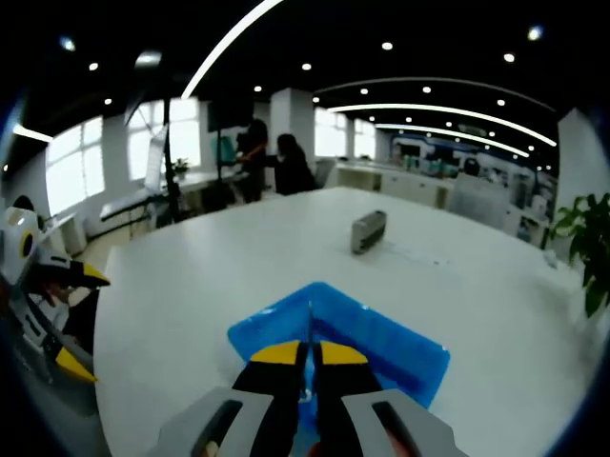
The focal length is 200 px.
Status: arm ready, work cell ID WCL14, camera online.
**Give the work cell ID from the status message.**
WCL14

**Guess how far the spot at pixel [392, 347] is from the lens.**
The spot at pixel [392, 347] sits about 17 cm away.

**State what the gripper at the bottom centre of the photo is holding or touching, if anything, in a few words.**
Possibly touching the blue tray; unclear

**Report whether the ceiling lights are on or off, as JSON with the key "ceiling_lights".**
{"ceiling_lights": "on"}

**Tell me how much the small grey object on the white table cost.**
The photo can't show what the small grey object cost.

